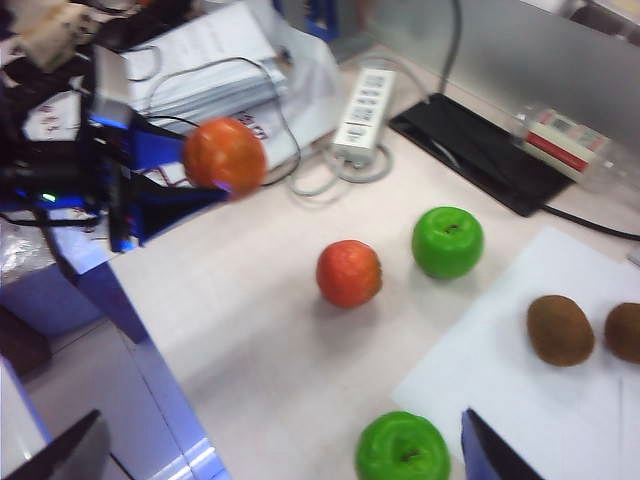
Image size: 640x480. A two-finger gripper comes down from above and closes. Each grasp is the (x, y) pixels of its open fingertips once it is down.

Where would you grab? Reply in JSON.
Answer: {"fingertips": [[407, 238], [488, 251]]}

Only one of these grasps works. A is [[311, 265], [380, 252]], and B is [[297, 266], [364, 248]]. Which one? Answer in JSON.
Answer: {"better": "A", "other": "slips"}

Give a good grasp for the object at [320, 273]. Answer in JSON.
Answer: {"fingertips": [[308, 280], [388, 270]]}

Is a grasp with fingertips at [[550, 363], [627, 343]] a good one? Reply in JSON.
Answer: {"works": false, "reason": "slips"}

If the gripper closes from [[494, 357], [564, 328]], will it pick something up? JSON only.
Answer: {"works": false, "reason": "finger_hits_object"}

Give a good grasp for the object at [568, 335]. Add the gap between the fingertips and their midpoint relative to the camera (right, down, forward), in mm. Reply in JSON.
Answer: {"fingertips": [[519, 305], [596, 365]], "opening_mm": 88, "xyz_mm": [234, 97, 464]}

